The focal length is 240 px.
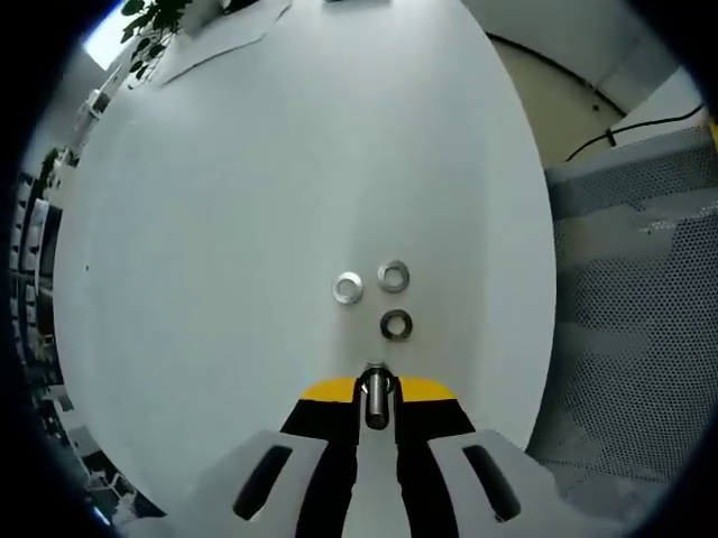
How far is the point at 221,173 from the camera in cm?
15.5

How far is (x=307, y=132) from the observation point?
0.156m

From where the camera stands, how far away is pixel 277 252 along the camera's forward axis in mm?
147

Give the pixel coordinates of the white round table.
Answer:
(281, 168)

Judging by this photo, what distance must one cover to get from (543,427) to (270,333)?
0.812ft

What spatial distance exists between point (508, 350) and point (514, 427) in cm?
7.0

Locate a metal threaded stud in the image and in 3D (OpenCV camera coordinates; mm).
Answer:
(376, 400), at (1, 55, 90)

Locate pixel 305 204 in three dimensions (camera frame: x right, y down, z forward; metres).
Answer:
(-0.045, -0.045, 0.150)

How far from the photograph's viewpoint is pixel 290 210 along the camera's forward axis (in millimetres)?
150

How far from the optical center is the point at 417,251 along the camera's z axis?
0.477ft

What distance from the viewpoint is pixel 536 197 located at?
0.148 meters

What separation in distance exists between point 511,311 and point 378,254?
3.85 inches

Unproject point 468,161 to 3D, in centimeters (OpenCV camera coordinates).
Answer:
(7.0, -8.1, 15.1)

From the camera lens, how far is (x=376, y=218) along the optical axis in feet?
0.485

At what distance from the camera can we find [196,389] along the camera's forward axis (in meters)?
0.137

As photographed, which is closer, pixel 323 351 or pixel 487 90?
pixel 323 351

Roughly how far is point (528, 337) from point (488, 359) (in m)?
0.036
